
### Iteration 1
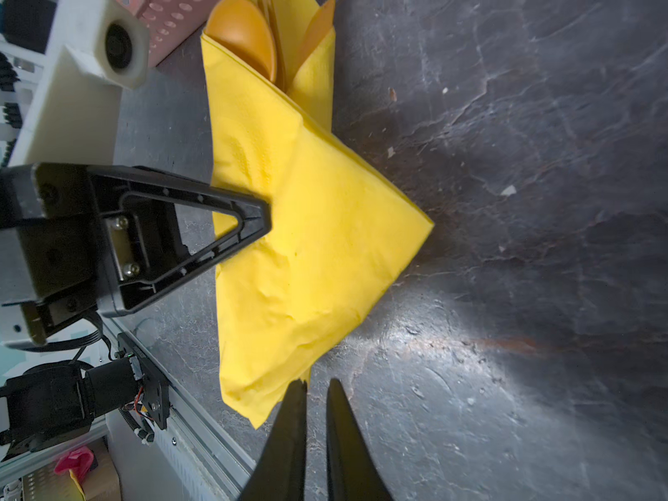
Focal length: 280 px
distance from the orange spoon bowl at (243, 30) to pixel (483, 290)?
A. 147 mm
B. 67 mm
A

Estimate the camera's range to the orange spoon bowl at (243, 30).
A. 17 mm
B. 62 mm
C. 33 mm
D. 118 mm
D

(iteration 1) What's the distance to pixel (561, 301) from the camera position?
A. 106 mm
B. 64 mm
A

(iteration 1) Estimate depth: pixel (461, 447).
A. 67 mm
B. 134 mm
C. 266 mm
B


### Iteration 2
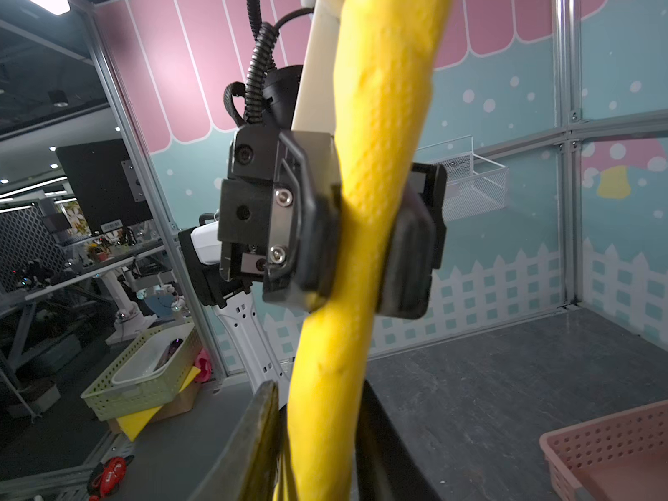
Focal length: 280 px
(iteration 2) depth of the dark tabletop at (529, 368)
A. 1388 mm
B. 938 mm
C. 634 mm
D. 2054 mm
C

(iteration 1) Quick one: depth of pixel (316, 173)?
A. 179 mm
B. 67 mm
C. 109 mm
C

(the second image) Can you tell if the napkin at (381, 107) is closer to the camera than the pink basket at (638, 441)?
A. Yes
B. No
A

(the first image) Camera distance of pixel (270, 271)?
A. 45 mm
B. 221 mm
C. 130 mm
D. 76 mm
C

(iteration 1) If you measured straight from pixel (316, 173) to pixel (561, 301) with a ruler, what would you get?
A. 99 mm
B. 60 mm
A

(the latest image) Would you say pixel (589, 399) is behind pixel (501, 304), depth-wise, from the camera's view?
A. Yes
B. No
B

